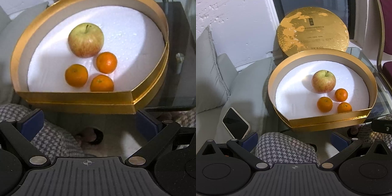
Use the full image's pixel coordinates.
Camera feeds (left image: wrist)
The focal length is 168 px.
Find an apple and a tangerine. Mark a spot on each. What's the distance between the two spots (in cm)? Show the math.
Apple: at (86, 40), depth ≈ 32.3 cm
Tangerine: at (76, 75), depth ≈ 32.6 cm
Difference across the image ≈ 7.2 cm
Depth difference = 32.6 - 32.3 = 0.3 cm
Straight-line distance = sqrt(difference across the image^2 + depth difference^2) = sqrt(7.2^2 + 0.3^2) = 7.2 cm
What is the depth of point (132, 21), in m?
0.394
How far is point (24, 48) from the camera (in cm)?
40.8
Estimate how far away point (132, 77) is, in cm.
31.8
